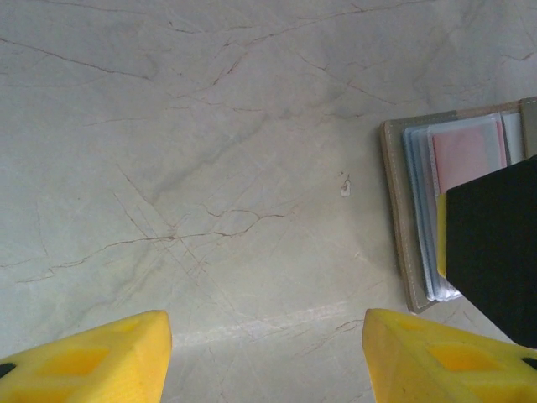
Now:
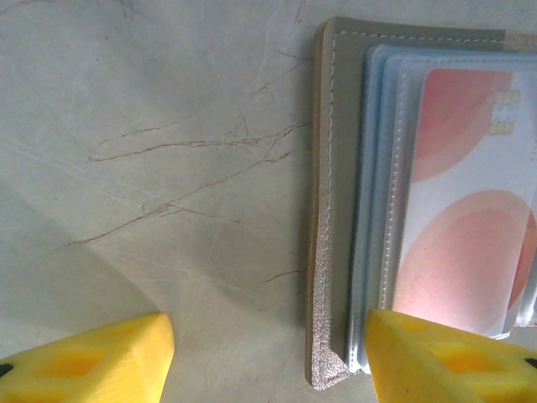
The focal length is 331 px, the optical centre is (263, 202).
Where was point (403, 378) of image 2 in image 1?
on the gripper
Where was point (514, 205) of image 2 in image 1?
out of view
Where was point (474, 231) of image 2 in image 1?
out of view
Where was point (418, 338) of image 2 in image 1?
on the gripper
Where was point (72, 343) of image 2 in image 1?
on the gripper
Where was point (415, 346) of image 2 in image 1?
on the gripper
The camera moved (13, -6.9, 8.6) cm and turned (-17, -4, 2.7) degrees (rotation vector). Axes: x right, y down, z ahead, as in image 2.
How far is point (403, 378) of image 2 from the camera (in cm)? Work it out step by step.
In image 1: it moves with the camera, so can't triangulate
Depth by eye ≈ 7.0 cm
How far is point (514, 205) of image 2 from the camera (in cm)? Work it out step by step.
In image 1: out of view, so can't triangulate
Depth by eye ≈ 9.7 cm
